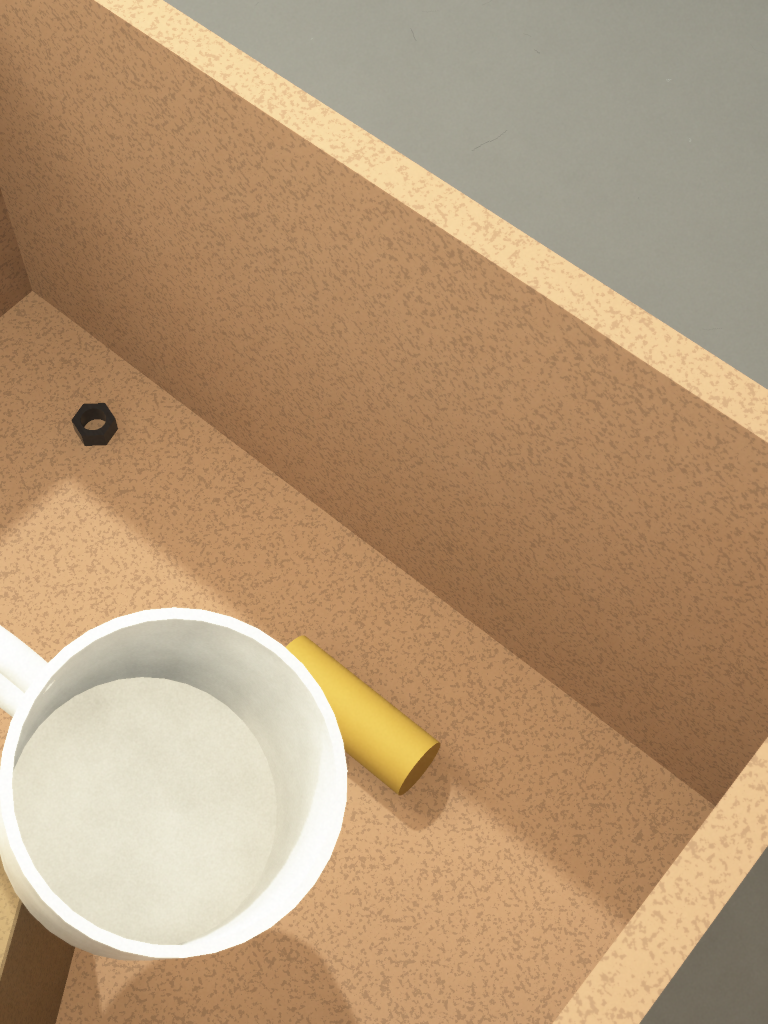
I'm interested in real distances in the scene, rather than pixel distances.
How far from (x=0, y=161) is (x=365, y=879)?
0.313 meters

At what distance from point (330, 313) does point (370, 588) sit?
0.478ft

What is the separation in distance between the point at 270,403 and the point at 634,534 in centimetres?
17.6

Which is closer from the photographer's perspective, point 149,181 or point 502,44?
point 149,181

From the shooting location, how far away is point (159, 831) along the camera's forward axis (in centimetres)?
45.3

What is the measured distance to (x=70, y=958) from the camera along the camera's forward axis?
515 mm

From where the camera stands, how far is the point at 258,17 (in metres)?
0.751

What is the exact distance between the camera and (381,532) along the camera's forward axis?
583 millimetres

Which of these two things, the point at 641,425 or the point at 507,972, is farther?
the point at 507,972

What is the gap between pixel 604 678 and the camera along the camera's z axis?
53.7 cm

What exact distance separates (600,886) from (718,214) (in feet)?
1.082

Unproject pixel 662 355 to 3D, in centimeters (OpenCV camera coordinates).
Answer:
(7.3, -4.1, 38.4)

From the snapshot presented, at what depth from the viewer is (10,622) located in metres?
0.581

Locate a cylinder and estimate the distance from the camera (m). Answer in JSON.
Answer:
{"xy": [369, 721], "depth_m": 0.537}

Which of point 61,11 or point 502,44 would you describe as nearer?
point 61,11

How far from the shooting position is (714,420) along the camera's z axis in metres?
0.380

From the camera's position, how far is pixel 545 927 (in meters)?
0.526

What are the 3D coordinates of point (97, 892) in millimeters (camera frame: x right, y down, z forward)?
(-87, 115, 443)
